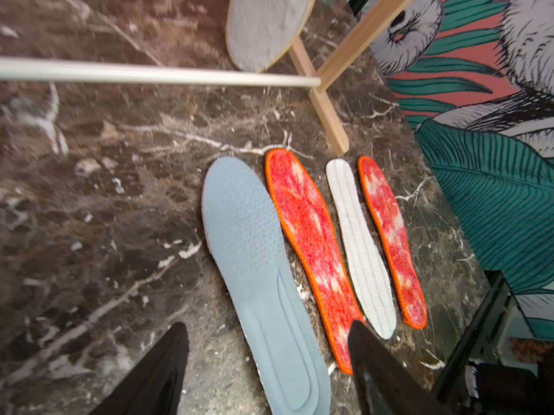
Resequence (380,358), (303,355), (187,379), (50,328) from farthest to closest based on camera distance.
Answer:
(303,355) → (187,379) → (50,328) → (380,358)

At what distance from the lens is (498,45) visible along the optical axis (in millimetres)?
475

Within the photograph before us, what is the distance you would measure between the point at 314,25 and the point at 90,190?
49.2 cm

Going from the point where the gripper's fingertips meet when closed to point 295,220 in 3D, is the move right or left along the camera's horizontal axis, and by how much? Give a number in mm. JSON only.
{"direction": "right", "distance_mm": 25}

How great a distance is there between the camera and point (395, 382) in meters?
0.066

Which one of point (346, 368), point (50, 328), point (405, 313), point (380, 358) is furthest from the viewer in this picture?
point (405, 313)

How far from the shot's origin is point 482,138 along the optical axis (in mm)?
524

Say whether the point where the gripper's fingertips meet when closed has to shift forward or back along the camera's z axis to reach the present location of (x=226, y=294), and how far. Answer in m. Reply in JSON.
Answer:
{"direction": "forward", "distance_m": 0.109}

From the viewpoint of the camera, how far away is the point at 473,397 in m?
0.331

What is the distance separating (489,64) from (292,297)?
0.607m

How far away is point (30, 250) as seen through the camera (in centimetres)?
14.4

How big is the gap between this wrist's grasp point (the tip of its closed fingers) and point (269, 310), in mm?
125

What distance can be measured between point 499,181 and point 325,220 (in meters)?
0.475

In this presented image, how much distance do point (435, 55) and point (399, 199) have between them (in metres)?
0.381

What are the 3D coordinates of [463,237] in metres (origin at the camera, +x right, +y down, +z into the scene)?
(0.387, 0.057, 0.508)

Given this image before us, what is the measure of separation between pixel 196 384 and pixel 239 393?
0.037 m

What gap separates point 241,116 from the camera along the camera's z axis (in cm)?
28.0

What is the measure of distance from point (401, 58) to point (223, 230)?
2.177 feet

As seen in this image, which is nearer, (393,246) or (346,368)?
(346,368)

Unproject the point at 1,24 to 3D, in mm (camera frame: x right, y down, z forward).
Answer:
(-222, -138, 172)

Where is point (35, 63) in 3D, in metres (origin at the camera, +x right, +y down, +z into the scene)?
(-0.176, -0.098, 0.158)

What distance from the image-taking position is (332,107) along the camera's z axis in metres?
0.376

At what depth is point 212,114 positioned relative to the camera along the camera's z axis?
258 mm

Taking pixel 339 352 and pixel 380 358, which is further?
pixel 339 352

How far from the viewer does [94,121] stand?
18.8 cm

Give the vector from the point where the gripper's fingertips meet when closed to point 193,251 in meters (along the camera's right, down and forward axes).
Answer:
(-0.069, -0.013, 0.104)

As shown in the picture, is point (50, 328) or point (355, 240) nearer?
point (50, 328)
